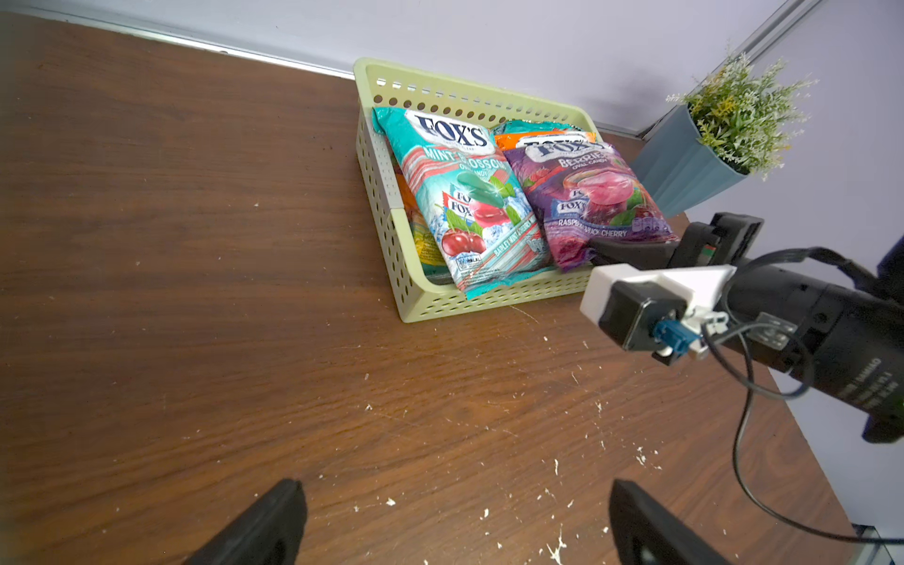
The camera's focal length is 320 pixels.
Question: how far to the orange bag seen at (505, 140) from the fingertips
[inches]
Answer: The gap is 12.4 in.

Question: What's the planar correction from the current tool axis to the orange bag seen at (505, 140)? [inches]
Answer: The gripper should go 2.2 in right and 3.1 in up.

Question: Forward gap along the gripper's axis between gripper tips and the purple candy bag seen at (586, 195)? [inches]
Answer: Something like 9.6 in.

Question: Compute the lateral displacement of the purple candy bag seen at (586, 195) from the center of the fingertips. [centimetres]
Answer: 12.6 cm right, more or less.

